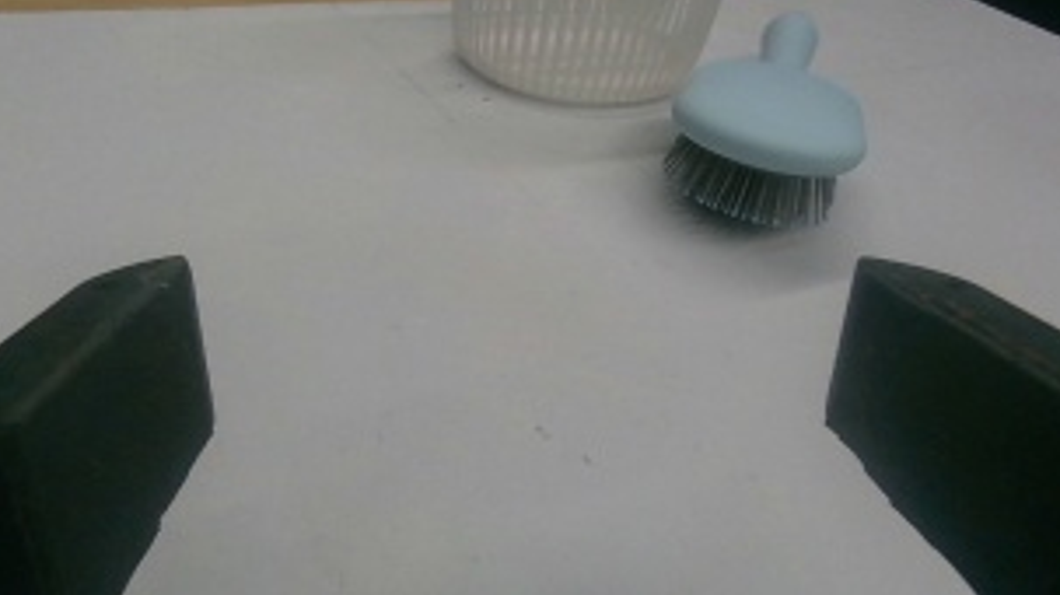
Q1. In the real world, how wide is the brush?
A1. 72 mm.

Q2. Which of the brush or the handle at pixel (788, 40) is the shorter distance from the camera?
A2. The brush.

